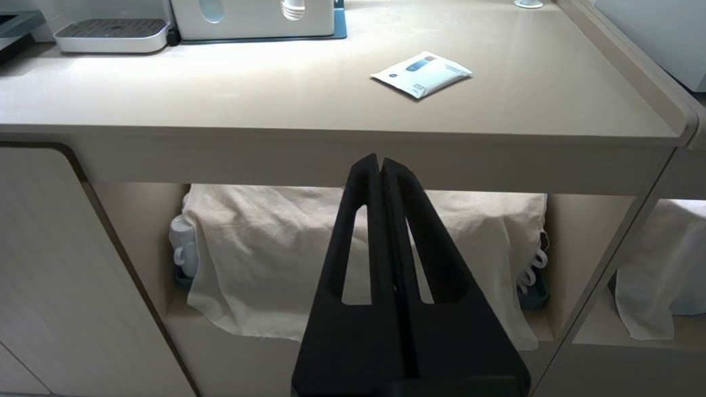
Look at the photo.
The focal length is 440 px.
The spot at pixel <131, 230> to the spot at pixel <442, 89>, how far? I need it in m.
Straight-line distance, the spot at pixel <131, 230> to the spot at pixel <442, 89>: 0.586 m.

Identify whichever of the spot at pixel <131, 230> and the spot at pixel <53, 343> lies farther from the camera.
Of the spot at pixel <131, 230> and the spot at pixel <53, 343>, the more distant from the viewpoint is the spot at pixel <53, 343>.

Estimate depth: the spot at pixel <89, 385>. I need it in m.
The spot at pixel <89, 385> is at a depth of 1.113 m.

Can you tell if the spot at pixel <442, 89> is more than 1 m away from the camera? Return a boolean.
false

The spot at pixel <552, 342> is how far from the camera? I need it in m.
From the viewpoint of this photo, the spot at pixel <552, 342> is 0.896 m away.

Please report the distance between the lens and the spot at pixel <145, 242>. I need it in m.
Seen from the camera, the spot at pixel <145, 242> lies at a depth of 0.820 m.

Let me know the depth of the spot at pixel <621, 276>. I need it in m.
The spot at pixel <621, 276> has a depth from the camera of 0.939 m.

